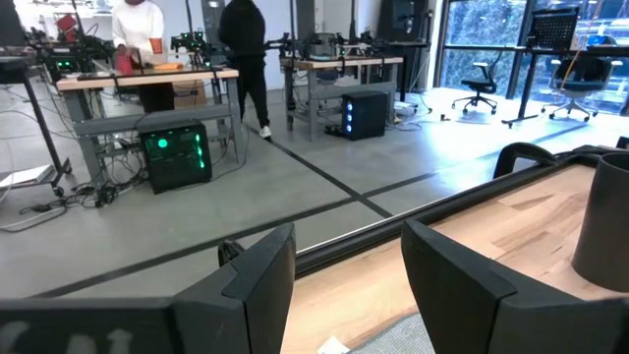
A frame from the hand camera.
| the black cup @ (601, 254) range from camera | 335 millimetres |
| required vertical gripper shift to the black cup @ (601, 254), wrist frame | Down by 133 millimetres |
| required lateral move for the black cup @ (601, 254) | Right |
